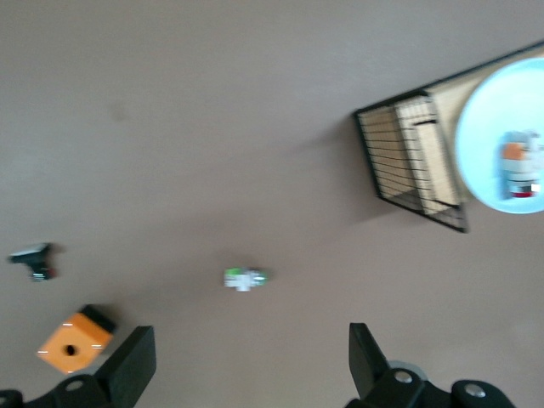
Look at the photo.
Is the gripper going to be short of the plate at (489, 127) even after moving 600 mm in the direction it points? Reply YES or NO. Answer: NO
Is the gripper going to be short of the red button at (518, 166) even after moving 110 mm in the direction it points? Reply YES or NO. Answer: YES
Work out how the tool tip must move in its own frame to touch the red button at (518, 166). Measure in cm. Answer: 30.0 cm to the right, 9.2 cm up, 23.3 cm forward
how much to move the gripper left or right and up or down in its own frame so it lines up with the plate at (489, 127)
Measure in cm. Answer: 27.5 cm to the right, 13.9 cm up
